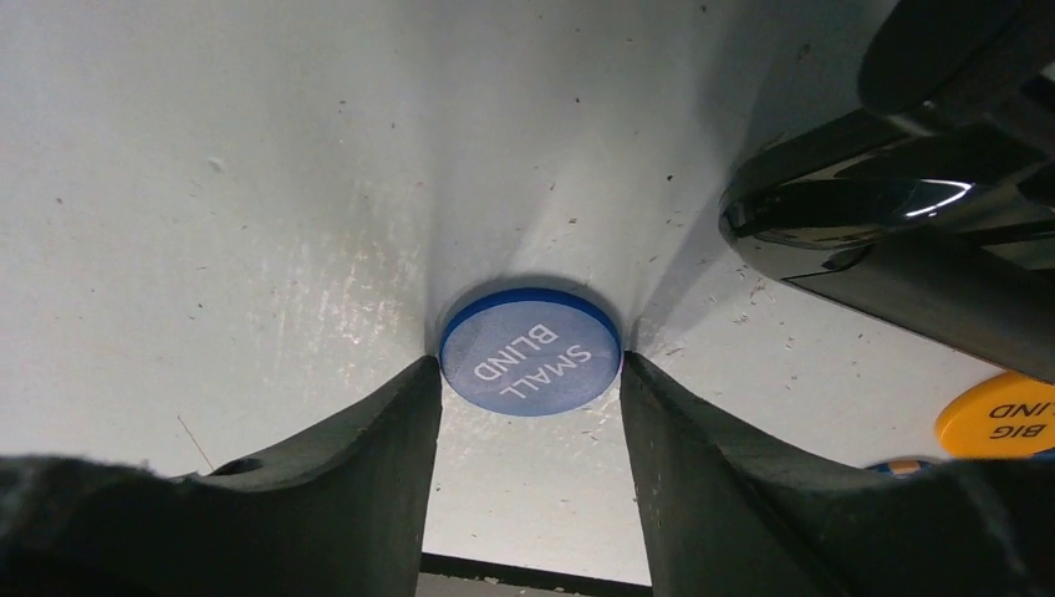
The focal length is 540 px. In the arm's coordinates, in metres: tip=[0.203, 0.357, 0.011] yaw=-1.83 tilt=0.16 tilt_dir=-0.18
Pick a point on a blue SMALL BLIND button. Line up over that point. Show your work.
Blue SMALL BLIND button: pixel (529, 345)
Where the gripper would land: (530, 362)
Error right in the picture ≈ 0.000 m
Error up in the picture ≈ 0.012 m
Picture right, in the arm's axes = (cos(yaw), sin(yaw)) = (cos(-1.83), sin(-1.83)) = (-0.256, -0.967)
Picture up, in the arm's axes = (-sin(yaw), cos(yaw)) = (0.967, -0.256)
Move = error right × picture right + error up × picture up = 0.000 × (-0.256, -0.967) + 0.012 × (0.967, -0.256) = (0.012, -0.003) m
Target = tip + move = (0.203, 0.357) + (0.012, -0.003) = (0.215, 0.354) m
Length of the move = √(0.012² + (-0.003)²) = 0.012 m
Already lined up (within 0.02 m)? 0.012 < 0.02, so yes
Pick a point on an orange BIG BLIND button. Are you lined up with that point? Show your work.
Orange BIG BLIND button: pixel (994, 423)
Where the gripper would land: (530, 362)
Error right in the picture ≈ 0.148 m
Error up in the picture ≈ -0.028 m
Picture right, in the arm's axes = (cos(yaw), sin(yaw)) = (cos(-1.83), sin(-1.83)) = (-0.256, -0.967)
Picture up, in the arm's axes = (-sin(yaw), cos(yaw)) = (0.967, -0.256)
Move = error right × picture right + error up × picture up = 0.148 × (-0.256, -0.967) + (-0.028) × (0.967, -0.256) = (-0.065, -0.136) m
Target = tip + move = (0.203, 0.357) + (-0.065, -0.136) = (0.138, 0.221) m
Length of the move = √((-0.065)² + (-0.136)²) = 0.151 m
Lined up (within 0.02 m)? 0.151 ≥ 0.02, so no
